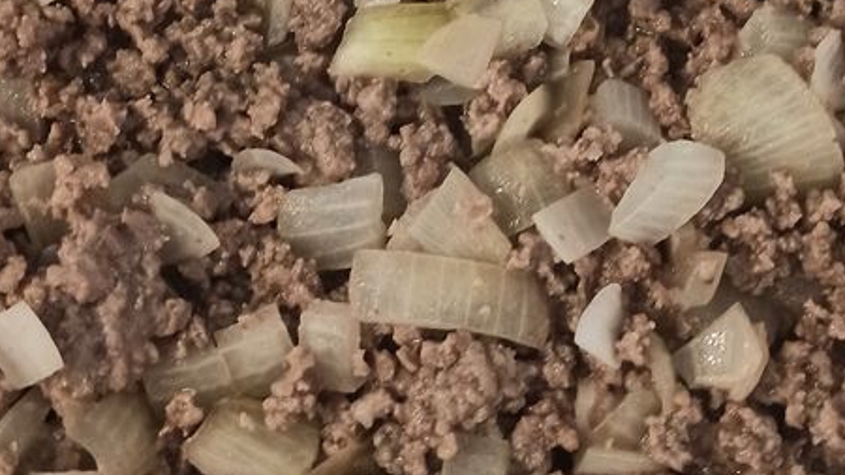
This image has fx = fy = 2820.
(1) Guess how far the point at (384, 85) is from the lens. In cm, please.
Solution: about 40.5 cm
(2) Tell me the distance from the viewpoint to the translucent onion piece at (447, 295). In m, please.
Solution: about 0.390 m
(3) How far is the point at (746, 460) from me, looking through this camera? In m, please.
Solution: about 0.387 m
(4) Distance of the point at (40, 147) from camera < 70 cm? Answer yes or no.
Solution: yes
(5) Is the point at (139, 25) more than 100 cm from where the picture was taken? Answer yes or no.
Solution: no
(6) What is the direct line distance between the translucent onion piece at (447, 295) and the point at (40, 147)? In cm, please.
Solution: about 6.3 cm
